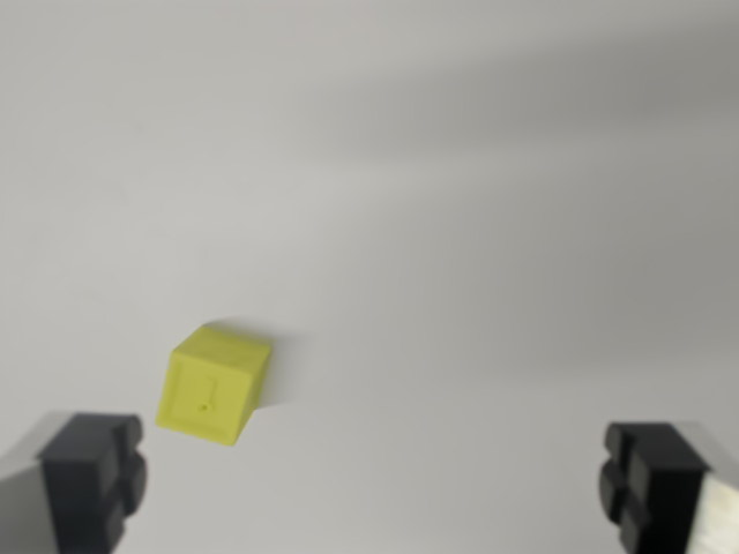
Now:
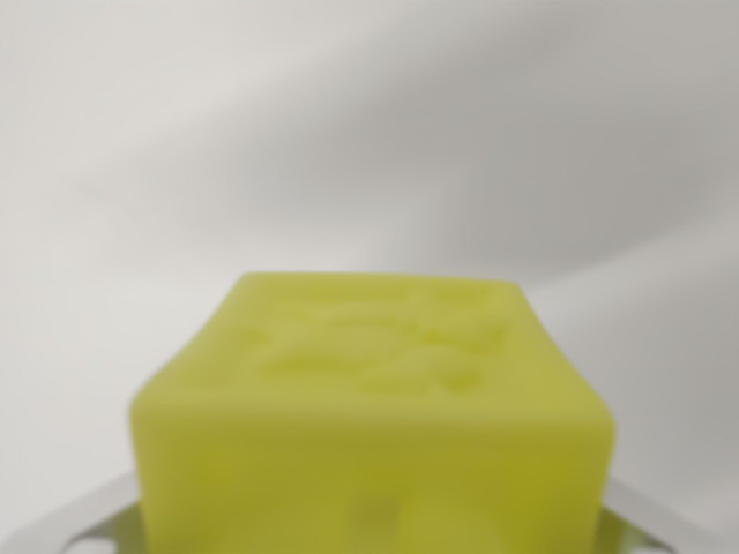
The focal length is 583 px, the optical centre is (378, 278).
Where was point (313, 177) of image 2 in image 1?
[203, 317]
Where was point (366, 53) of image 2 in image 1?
[239, 272]
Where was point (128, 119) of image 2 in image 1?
[122, 271]
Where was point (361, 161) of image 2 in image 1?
[227, 316]
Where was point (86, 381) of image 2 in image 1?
[65, 385]
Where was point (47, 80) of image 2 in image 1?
[89, 245]
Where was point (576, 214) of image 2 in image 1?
[323, 365]
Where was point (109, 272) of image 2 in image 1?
[92, 336]
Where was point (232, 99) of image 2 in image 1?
[173, 275]
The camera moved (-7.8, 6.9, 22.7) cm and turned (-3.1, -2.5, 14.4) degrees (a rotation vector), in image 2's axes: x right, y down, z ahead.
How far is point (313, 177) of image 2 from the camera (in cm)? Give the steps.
Match in image 1: (203, 317)
Lens distortion: small
With the camera's turn undone = (203, 317) rotated by (3.1, 2.5, -14.4) degrees = (242, 324)
Shift in y = 324 − 177 = 147 px
Pixels from centre = 324 − 278 = 46 px
Depth = (focal length × move down − pixels from centre × move ahead) ÷ shift = (583 × 6.9 − 46 × 22.7) ÷ 147 = (4022.7 − 1044.2) ÷ 147 = 2978.5 ÷ 147 = 20.3 cm
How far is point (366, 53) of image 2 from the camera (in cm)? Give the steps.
Match in image 1: (239, 272)
Lens distortion: small
With the camera's turn undone = (239, 272) rotated by (3.1, 2.5, -14.4) degrees = (264, 272)
Shift in y = 272 − 53 = 219 px
Pixels from centre = 272 − 278 = -6 px
Depth = (focal length × move down − pixels from centre × move ahead) ÷ shift = (583 × 6.9 − (-6) × 22.7) ÷ 219 = (4022.7 − (-136.2)) ÷ 219 = 4158.9 ÷ 219 = 19.0 cm
